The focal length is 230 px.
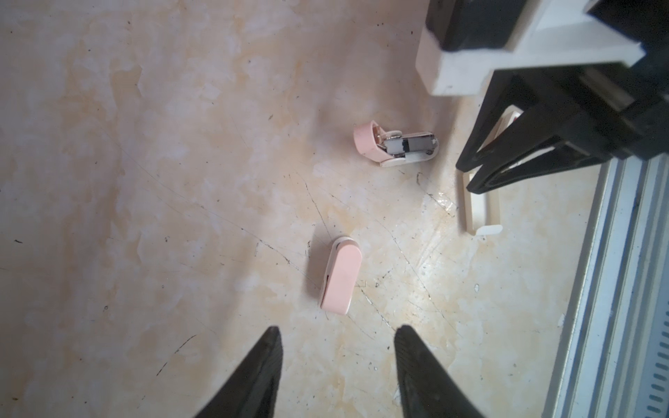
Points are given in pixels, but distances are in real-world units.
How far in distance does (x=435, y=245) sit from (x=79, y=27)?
1.332ft

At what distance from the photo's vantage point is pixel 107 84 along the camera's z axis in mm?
228

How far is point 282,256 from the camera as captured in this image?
0.770 feet

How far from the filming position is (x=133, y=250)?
22.3 cm

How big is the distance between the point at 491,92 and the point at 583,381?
30.9cm

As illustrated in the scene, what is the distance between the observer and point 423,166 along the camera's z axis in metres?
0.252

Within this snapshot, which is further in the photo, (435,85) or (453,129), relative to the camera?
(453,129)

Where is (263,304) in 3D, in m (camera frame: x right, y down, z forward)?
(-0.074, 0.090, 0.231)

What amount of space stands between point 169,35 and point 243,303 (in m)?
0.259

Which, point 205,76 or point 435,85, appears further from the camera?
point 205,76

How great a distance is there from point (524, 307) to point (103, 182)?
442 mm

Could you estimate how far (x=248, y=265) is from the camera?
23.1 centimetres

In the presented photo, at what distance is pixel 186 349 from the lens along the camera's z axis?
22.3 cm

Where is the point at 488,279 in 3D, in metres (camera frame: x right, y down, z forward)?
(0.159, 0.074, 0.252)

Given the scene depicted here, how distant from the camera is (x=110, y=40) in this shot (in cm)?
23.1

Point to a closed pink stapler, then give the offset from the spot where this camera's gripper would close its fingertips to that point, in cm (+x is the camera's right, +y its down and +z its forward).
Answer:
[340, 277], offset (0.2, 0.6, 10.9)

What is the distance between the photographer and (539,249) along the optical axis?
0.260 meters
